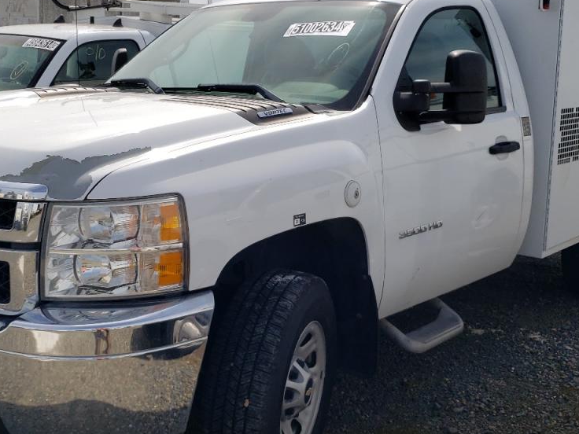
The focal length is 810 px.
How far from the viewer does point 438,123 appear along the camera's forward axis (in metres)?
3.71

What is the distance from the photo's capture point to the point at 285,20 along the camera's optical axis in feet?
13.1

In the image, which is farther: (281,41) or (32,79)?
(32,79)

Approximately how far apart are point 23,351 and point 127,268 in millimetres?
395

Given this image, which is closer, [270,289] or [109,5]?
[270,289]

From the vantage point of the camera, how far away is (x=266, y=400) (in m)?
2.77

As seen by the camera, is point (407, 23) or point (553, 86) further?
point (553, 86)

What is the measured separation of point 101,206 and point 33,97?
1364 mm

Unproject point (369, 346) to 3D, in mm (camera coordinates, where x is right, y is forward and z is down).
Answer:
(332, 3415, 539)

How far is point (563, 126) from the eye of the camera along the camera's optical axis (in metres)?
4.62

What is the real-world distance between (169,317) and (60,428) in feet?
1.59

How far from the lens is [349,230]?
10.8ft

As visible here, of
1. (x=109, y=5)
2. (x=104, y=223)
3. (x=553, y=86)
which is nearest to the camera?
(x=104, y=223)

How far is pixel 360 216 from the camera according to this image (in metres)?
3.24

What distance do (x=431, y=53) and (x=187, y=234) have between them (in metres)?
1.89

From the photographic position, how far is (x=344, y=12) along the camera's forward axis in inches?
153

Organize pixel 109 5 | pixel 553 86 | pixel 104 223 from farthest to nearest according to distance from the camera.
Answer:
pixel 109 5 > pixel 553 86 > pixel 104 223

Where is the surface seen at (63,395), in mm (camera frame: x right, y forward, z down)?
(-685, 2471, 538)

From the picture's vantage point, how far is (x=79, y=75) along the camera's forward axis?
697 centimetres

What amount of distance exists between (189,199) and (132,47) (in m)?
5.17

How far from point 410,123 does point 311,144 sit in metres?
0.65

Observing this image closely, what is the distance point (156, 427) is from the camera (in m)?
2.60

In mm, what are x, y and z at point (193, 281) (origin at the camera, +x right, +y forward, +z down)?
(-304, 2562, 203)
